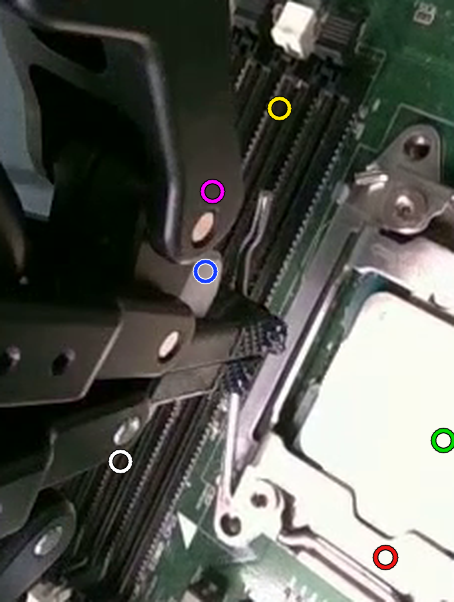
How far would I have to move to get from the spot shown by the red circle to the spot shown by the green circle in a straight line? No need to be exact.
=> 28 mm
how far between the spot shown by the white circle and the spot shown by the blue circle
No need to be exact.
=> 85 mm
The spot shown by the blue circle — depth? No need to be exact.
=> 129 mm
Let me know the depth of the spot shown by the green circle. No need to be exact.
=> 155 mm
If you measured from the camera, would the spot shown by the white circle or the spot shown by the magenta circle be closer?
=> The spot shown by the magenta circle
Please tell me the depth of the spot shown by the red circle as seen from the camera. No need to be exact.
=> 162 mm
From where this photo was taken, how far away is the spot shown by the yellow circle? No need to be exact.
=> 174 mm
